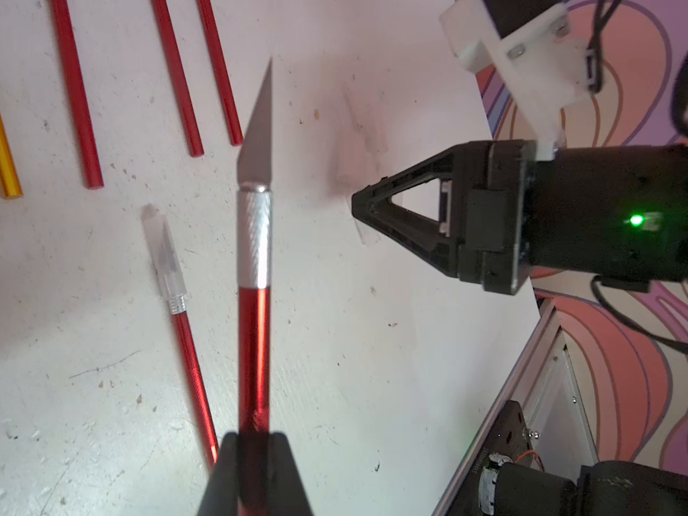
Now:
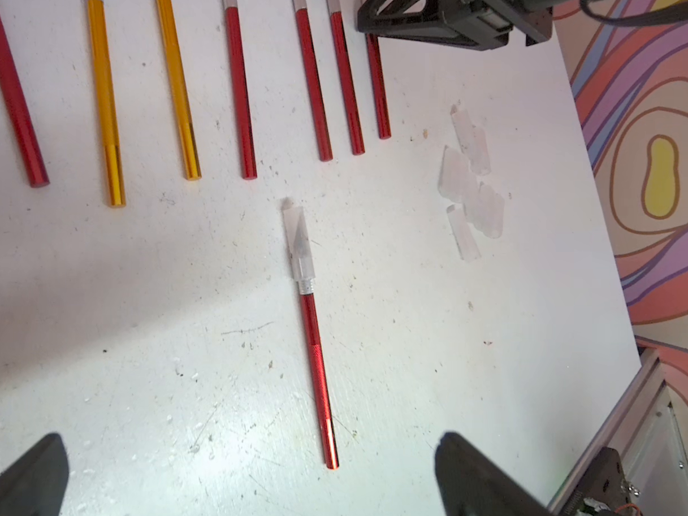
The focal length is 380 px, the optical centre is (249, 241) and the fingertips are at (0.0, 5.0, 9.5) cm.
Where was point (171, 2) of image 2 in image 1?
out of view
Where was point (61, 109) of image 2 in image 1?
out of view
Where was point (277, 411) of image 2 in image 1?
[151, 449]
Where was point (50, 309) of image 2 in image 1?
out of view
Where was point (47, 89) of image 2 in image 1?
out of view
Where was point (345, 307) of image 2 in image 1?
[231, 317]
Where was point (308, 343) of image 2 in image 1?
[184, 366]
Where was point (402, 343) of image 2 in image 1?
[299, 344]
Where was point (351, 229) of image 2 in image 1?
[233, 229]
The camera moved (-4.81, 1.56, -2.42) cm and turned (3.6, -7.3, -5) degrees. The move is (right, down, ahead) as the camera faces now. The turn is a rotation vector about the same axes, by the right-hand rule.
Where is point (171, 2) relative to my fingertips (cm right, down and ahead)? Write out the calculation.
Same point in image 1: out of view, so can't triangulate
Estimated depth ≈ 20.5 cm
Right of the camera ≈ -4.3 cm
Down from the camera ≈ -12.1 cm
From the fingertips = (right, down, depth) - fingertips = (-4.3, -12.1, 20.5) - (0.0, 5.0, 9.5) = (-4.3, -17.1, 11.0) cm
Is that point where the fingertips would close? no
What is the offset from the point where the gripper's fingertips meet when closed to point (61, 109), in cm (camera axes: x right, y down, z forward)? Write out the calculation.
Same point in image 1: out of view, so can't triangulate
Estimated depth ≈ 17.1 cm
Right of the camera ≈ -8.5 cm
Down from the camera ≈ -5.6 cm
From the fingertips = (right, down, depth) - fingertips = (-8.5, -5.6, 17.1) - (0.0, 5.0, 9.5) = (-8.5, -10.6, 7.6) cm
Is that point where the fingertips would close? no
